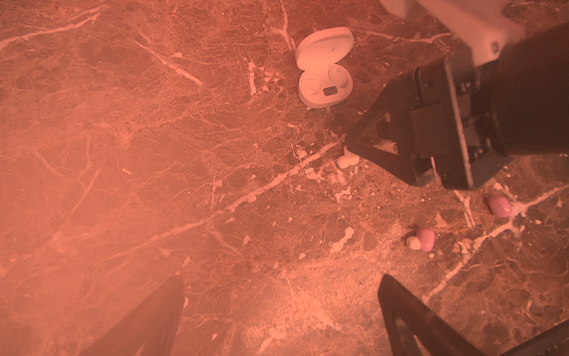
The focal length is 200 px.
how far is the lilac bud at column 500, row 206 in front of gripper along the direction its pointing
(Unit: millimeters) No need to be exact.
110
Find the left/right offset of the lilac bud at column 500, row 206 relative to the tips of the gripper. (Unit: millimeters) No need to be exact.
239 right
